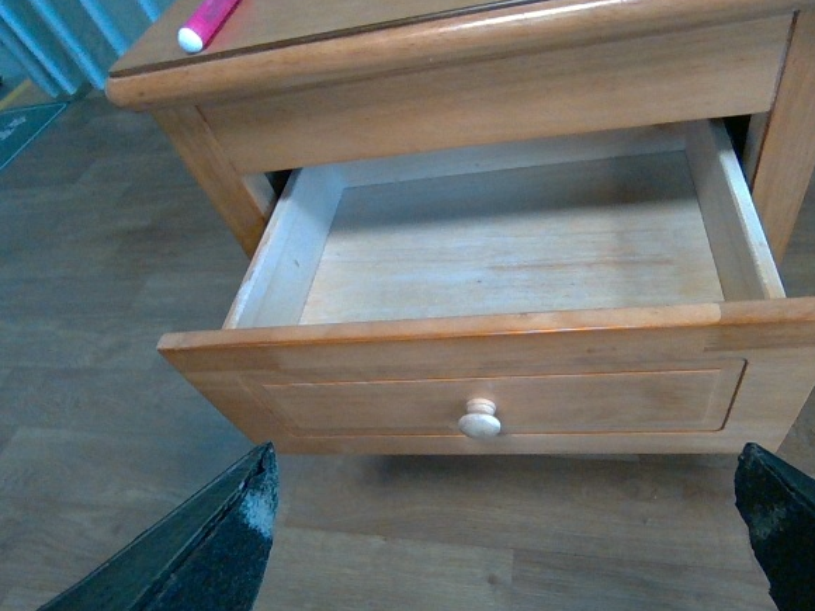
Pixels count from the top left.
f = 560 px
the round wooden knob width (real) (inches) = 1
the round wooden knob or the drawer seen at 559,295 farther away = drawer
